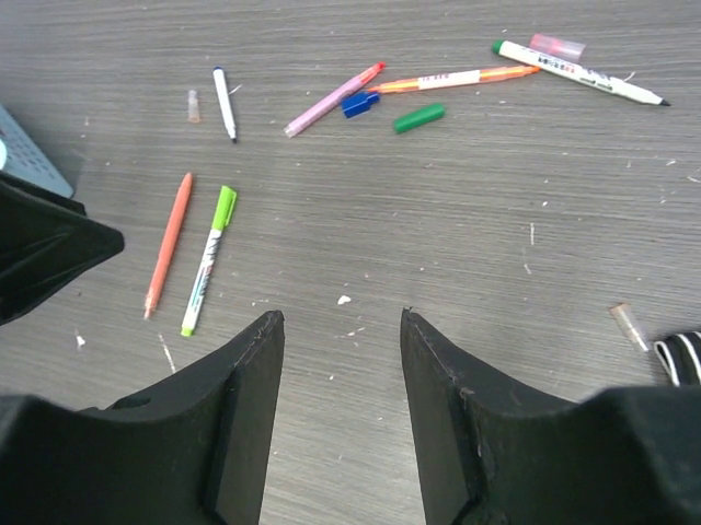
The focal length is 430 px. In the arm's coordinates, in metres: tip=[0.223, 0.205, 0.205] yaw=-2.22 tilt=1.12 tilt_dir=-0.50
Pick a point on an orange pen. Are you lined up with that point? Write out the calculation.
Orange pen: at (171, 234)
Where the gripper would land if lowered vertically: (417, 344)
Offset right in the image ≈ -0.225 m
Offset up in the image ≈ 0.105 m
Image right, in the arm's axes = (cos(yaw), sin(yaw)) = (cos(-2.22), sin(-2.22)) = (-0.605, -0.797)
Image up, in the arm's axes = (-sin(yaw), cos(yaw)) = (0.797, -0.605)
Move = offset right × image right + offset up × image up = -0.225 × (-0.605, -0.797) + 0.105 × (0.797, -0.605) = (0.220, 0.116) m
New position = tip + move = (0.223, 0.205) + (0.220, 0.116) = (0.443, 0.321) m
Distance to move = √(0.220² + 0.116²) = 0.249 m
Lined up (within 0.02 m)? 0.249 ≥ 0.02, so no
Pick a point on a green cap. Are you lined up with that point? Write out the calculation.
Green cap: at (227, 196)
Where the gripper would land if lowered vertically: (417, 344)
Offset right in the image ≈ -0.166 m
Offset up in the image ≈ 0.135 m
Image right, in the arm's axes = (cos(yaw), sin(yaw)) = (cos(-2.22), sin(-2.22)) = (-0.605, -0.797)
Image up, in the arm's axes = (-sin(yaw), cos(yaw)) = (0.797, -0.605)
Move = offset right × image right + offset up × image up = -0.166 × (-0.605, -0.797) + 0.135 × (0.797, -0.605) = (0.208, 0.051) m
New position = tip + move = (0.223, 0.205) + (0.208, 0.051) = (0.431, 0.256) m
Distance to move = √(0.208² + 0.051²) = 0.214 m
Lined up (within 0.02 m)? 0.214 ≥ 0.02, so no
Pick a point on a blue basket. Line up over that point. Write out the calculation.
Blue basket: at (27, 164)
Where the gripper would land if lowered vertically: (417, 344)
Offset right in the image ≈ -0.369 m
Offset up in the image ≈ 0.178 m
Image right, in the arm's axes = (cos(yaw), sin(yaw)) = (cos(-2.22), sin(-2.22)) = (-0.605, -0.797)
Image up, in the arm's axes = (-sin(yaw), cos(yaw)) = (0.797, -0.605)
Move = offset right × image right + offset up × image up = -0.369 × (-0.605, -0.797) + 0.178 × (0.797, -0.605) = (0.365, 0.186) m
New position = tip + move = (0.223, 0.205) + (0.365, 0.186) = (0.588, 0.391) m
Distance to move = √(0.365² + 0.186²) = 0.410 m
Already lined up (within 0.02 m)? 0.410 ≥ 0.02, so no
